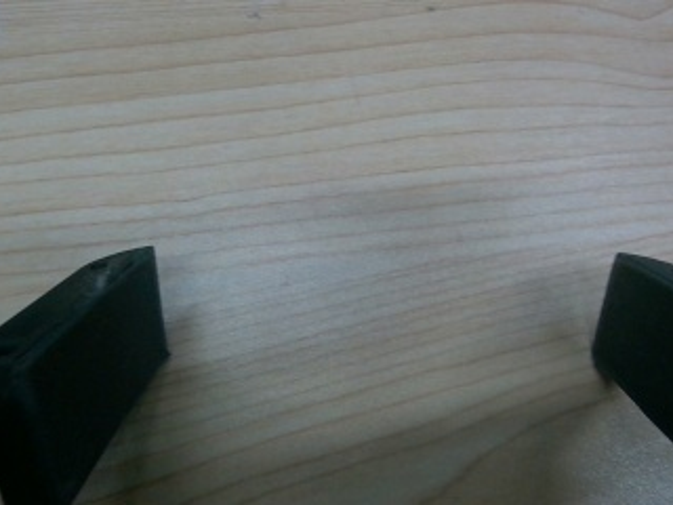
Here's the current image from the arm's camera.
**Question:** What's the range from the camera to the spot at pixel (127, 70)? Give it in mm.
**Answer:** 132

**Question:** What's the range from the camera to the spot at pixel (631, 367)? Give it in mm.
**Answer:** 78

**Question:** What's the range from the camera to the spot at pixel (165, 413)? Give it in mm.
**Answer:** 92

